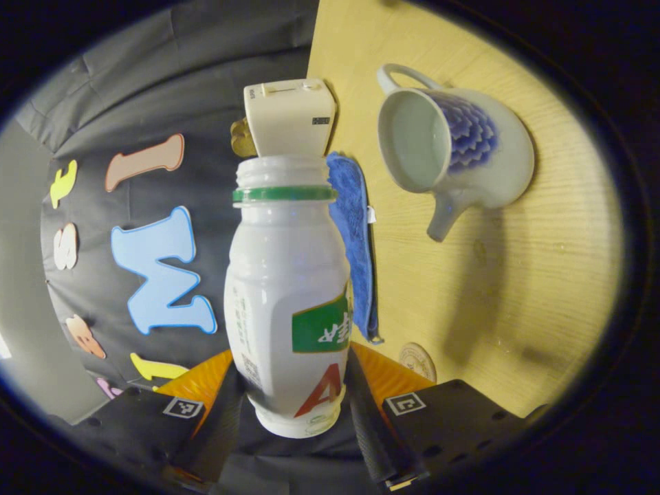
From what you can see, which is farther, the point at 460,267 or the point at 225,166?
the point at 225,166

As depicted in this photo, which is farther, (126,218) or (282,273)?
(126,218)

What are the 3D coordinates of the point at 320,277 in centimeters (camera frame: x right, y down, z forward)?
(-0.3, 1.2, 7.9)

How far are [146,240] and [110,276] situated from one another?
0.796 feet

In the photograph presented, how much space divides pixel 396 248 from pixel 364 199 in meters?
0.109

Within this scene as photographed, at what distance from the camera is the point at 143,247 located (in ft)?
1.545

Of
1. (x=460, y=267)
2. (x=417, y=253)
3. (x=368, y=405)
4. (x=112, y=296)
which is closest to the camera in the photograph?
(x=368, y=405)

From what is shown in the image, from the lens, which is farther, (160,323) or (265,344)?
(160,323)

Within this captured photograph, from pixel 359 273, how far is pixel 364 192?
160mm

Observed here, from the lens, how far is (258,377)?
81 mm

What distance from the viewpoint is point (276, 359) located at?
0.252 ft

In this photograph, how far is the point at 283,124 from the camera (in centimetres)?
34.5

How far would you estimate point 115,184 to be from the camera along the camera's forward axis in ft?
1.489

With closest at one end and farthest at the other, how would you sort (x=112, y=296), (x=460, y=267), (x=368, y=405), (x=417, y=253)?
(x=368, y=405)
(x=460, y=267)
(x=417, y=253)
(x=112, y=296)

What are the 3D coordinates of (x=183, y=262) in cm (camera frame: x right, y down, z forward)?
(-39.2, 4.7, 49.7)

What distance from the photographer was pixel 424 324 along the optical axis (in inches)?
9.32

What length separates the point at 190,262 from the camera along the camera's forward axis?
0.502 m

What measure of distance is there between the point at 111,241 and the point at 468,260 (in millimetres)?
872

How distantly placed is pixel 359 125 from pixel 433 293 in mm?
284

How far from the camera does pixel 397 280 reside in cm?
30.3

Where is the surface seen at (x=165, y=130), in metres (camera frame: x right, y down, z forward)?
(-0.521, -0.456, 0.476)

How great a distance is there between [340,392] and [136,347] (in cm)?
83.6

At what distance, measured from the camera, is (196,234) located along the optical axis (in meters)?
0.507
